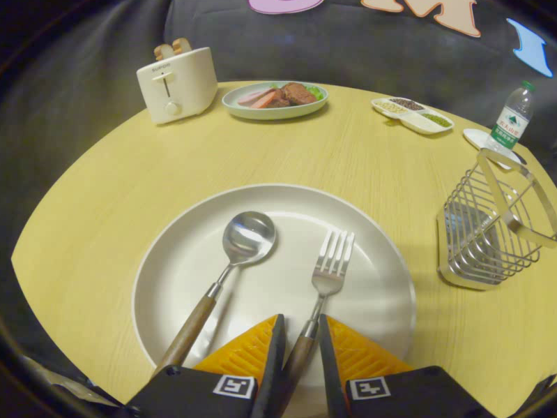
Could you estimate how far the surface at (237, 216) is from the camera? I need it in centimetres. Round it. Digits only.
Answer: 21
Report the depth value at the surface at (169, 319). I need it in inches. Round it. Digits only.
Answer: 6
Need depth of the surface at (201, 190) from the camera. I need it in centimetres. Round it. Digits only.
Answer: 28
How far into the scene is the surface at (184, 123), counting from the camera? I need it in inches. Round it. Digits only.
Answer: 16
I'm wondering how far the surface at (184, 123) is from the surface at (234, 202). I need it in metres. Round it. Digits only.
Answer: 0.32
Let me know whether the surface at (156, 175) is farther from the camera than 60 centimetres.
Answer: No
